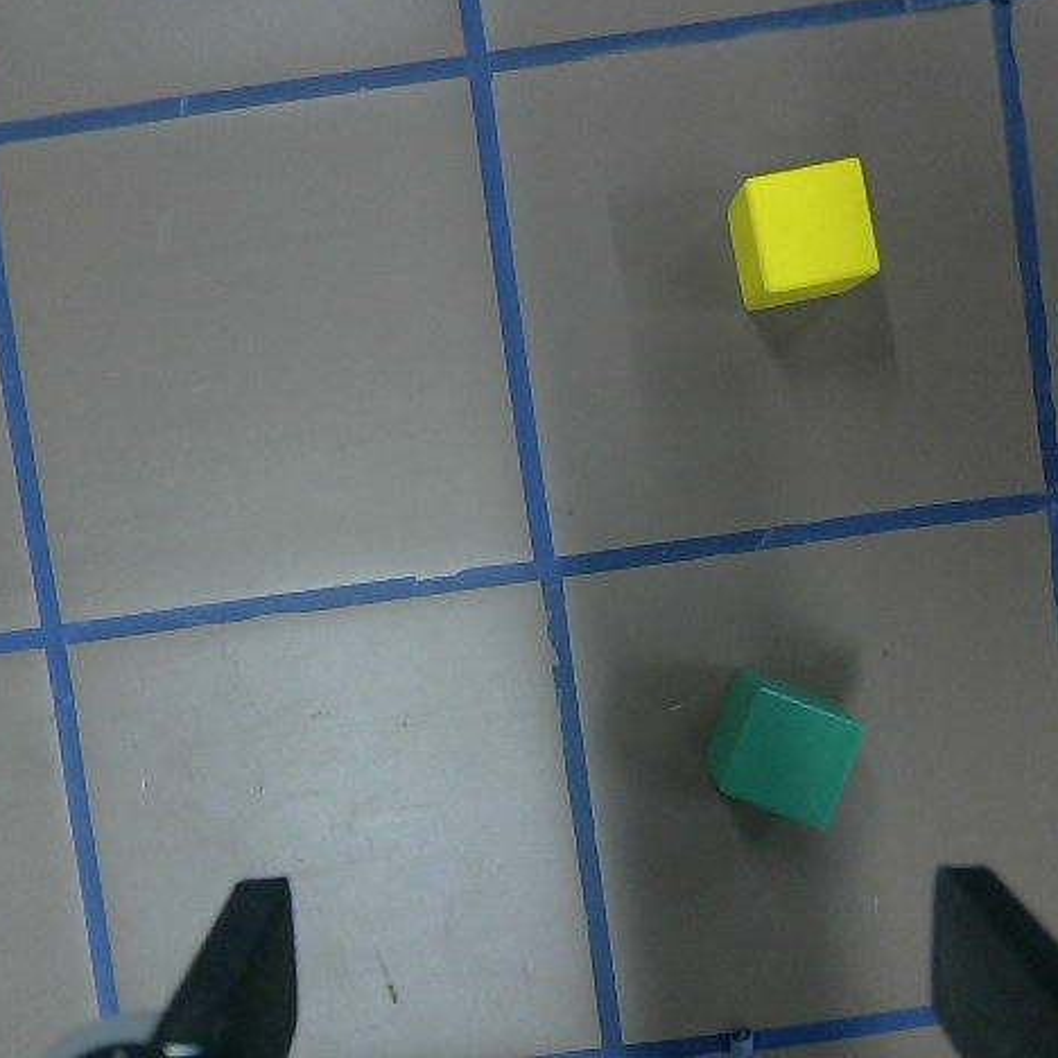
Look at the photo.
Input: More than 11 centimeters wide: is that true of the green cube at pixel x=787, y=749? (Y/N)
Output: N
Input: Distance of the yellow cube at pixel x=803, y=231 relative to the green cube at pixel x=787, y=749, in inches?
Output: My estimate is 8.6 inches.
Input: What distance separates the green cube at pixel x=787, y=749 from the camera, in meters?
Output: I'd say 0.446 meters.
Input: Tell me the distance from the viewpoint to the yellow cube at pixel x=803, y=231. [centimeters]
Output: Depth: 43.9 centimeters.
